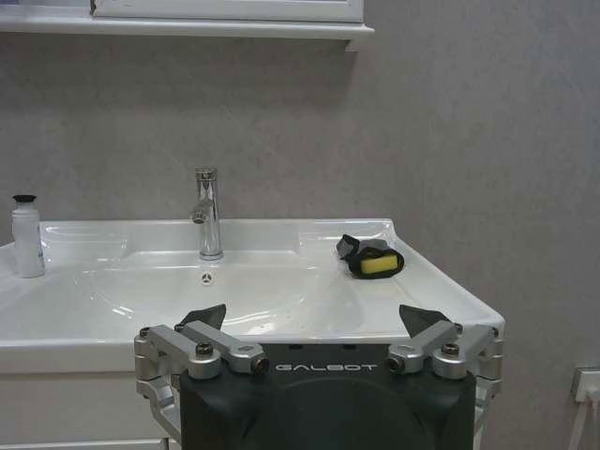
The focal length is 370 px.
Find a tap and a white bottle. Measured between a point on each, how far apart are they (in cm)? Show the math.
Tap: pixel (204, 213), depth ≈ 67.8 cm
White bottle: pixel (25, 216), depth ≈ 63.2 cm
Difference across the image ≈ 30.2 cm
Depth difference = 67.8 − 63.2 = 4.6 cm
Straight-line distance = √(difference across the image² + depth difference²) = √(30.2² + 4.6²) = 30.5 cm
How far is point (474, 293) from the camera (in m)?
0.90
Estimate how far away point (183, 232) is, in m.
0.81
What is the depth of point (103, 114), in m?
0.77
